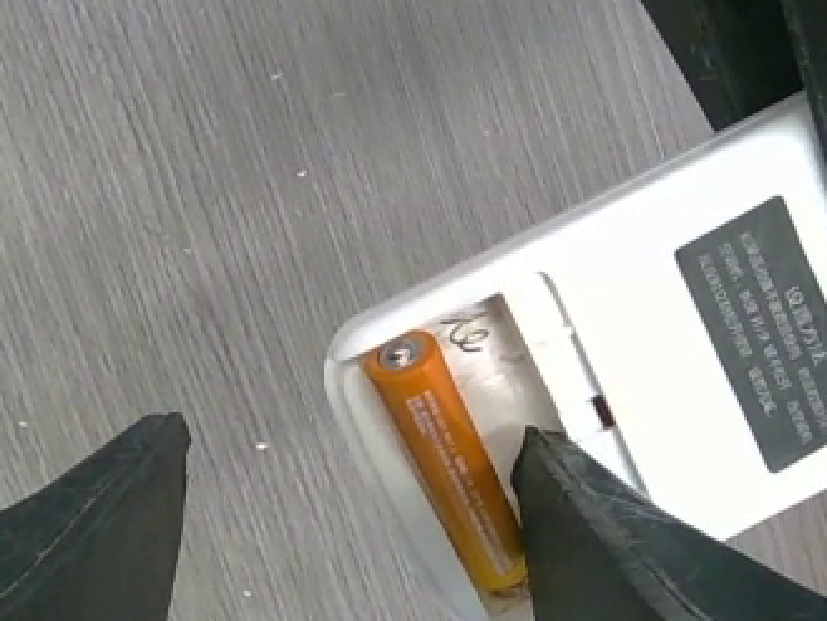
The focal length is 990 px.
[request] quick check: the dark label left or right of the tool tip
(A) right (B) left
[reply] A
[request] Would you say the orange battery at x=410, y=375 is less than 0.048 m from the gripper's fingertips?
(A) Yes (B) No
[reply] A
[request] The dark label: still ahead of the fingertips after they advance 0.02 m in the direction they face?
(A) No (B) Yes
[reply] A
